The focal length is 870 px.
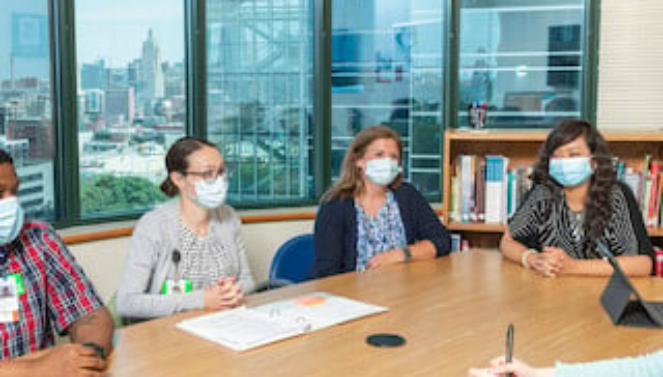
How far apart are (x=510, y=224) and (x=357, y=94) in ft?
6.07

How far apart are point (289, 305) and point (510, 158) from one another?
7.73 feet

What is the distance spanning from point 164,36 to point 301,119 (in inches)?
37.3

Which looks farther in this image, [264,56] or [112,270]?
[264,56]

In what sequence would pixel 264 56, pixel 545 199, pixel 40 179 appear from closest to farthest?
1. pixel 545 199
2. pixel 40 179
3. pixel 264 56

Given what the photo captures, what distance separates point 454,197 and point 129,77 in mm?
1766

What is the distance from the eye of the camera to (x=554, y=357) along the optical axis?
219cm

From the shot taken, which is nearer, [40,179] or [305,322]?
[305,322]

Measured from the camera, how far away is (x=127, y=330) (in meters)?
2.32

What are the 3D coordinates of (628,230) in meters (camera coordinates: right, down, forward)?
(1.11, 0.16, 3.36)

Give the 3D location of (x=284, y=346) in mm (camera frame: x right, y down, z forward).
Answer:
(-118, 401, 2190)

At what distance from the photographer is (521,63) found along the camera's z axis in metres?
5.16

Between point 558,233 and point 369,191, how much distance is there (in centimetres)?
74

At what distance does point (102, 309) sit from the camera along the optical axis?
2.33 metres

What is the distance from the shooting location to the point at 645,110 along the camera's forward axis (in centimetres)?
502

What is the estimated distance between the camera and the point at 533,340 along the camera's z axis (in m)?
2.33

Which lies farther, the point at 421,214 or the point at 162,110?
the point at 162,110

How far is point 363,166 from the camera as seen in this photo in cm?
348

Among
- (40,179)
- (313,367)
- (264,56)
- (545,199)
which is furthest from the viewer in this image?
(264,56)

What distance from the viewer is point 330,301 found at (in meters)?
2.67

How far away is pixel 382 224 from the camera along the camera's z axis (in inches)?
138

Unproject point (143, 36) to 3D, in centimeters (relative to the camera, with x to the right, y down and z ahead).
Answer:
(-97, -79, 448)

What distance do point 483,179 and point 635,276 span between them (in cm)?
128
